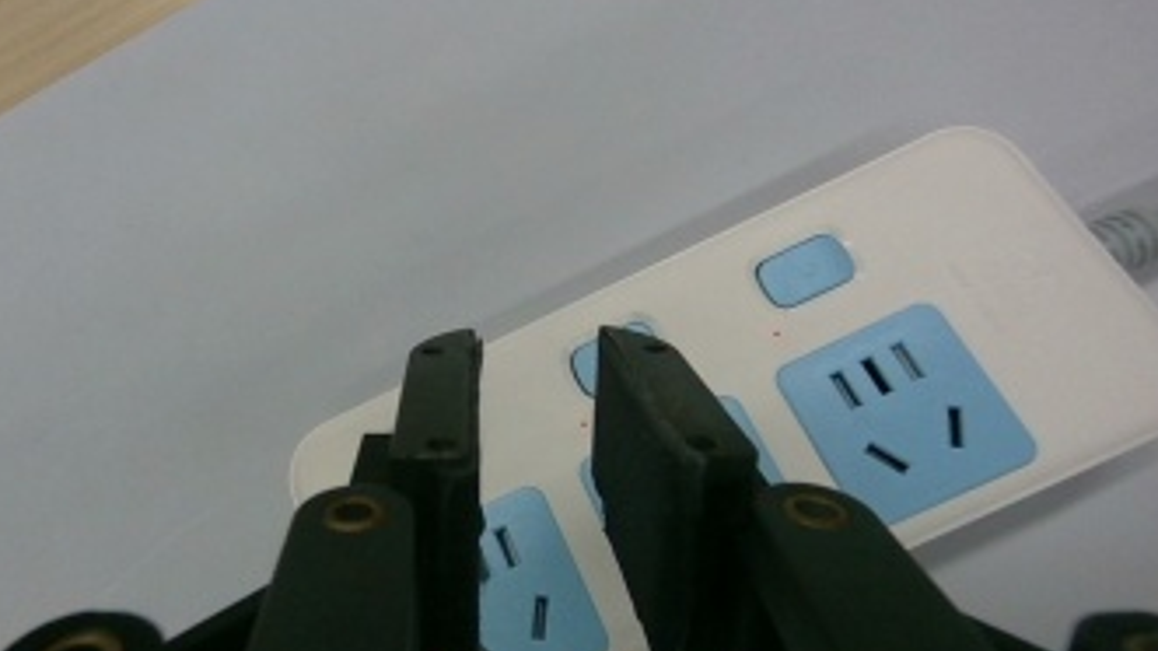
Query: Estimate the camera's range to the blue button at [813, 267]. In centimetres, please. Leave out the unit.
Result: 15.3
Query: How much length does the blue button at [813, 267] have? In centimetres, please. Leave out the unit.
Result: 1.8
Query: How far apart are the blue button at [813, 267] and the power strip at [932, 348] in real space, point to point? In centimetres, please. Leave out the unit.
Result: 2.6
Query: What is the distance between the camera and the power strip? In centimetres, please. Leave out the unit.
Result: 14.4
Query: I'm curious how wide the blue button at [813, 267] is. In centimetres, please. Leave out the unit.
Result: 1.2
